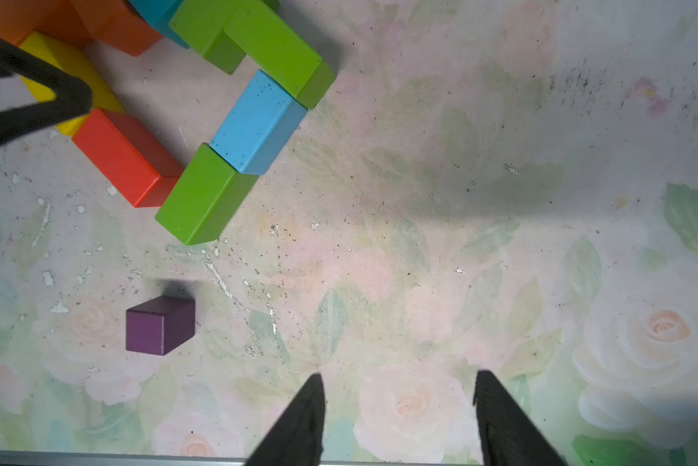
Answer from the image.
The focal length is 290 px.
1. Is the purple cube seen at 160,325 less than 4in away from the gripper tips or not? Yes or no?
No
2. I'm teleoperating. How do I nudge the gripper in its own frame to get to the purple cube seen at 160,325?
6.5in left, 2.6in down and 3.3in forward
